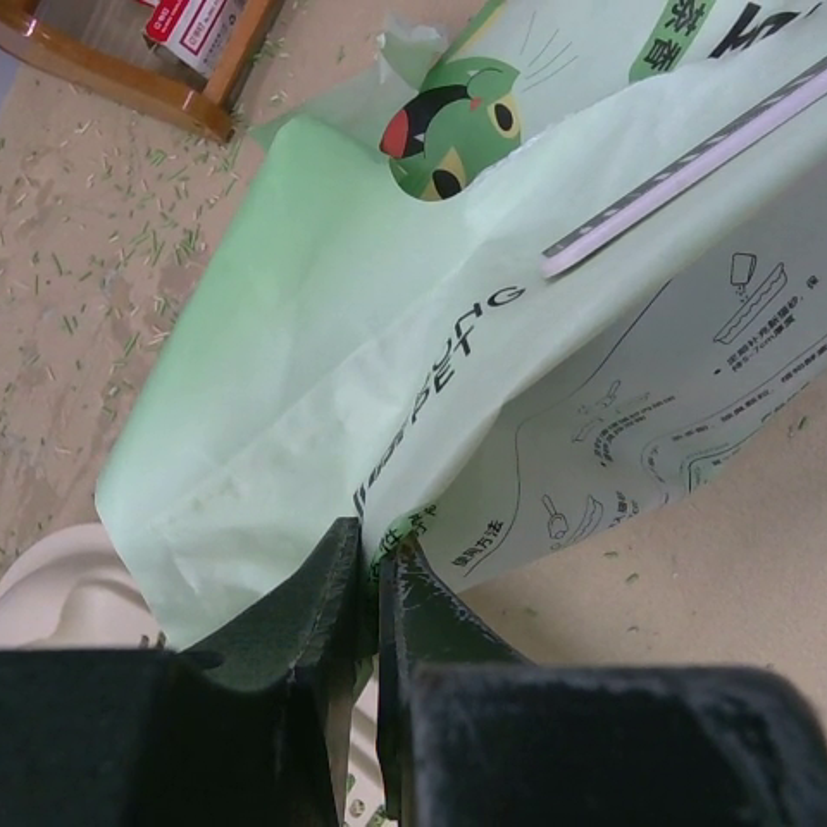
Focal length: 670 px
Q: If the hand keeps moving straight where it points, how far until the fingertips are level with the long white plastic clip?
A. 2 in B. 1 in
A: B
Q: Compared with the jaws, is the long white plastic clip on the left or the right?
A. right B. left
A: A
